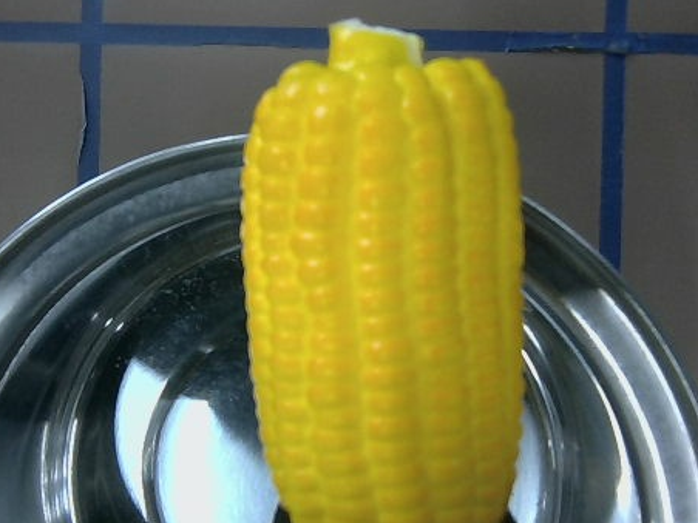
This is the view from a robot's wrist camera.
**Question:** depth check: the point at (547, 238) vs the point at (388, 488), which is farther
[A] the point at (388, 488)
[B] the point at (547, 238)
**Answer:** [B]

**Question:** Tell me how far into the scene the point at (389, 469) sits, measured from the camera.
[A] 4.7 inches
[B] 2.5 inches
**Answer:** [A]

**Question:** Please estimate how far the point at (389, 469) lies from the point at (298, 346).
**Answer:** 1.0 inches

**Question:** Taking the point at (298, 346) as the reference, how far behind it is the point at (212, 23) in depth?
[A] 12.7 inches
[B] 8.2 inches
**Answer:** [B]

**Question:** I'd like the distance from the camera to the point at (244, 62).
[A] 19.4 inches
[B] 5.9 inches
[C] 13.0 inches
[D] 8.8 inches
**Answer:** [C]

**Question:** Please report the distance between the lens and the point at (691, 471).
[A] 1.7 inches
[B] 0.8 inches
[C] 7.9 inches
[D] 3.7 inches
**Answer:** [C]

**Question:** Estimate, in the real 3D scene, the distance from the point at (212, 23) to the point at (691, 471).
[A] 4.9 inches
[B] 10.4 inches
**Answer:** [B]

